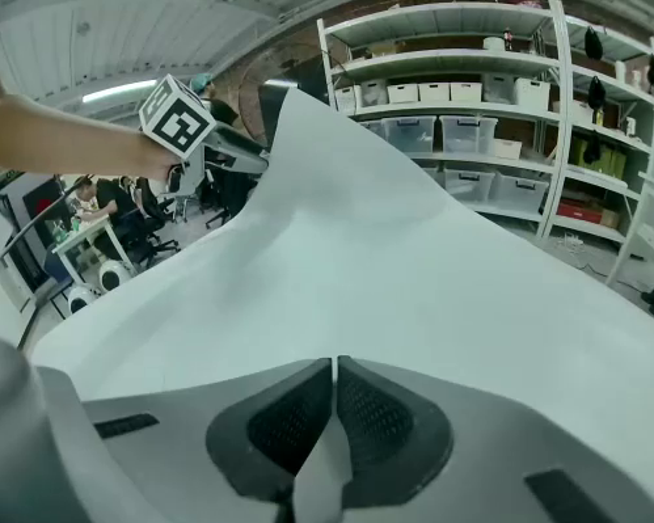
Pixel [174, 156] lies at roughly 224 mm from the camera.
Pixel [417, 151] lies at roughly 1465 mm from the camera.
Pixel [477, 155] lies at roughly 1265 mm from the camera.
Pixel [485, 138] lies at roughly 1131 mm from the camera.
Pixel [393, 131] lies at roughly 1406 mm from the camera.
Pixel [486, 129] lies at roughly 1050 mm from the camera.
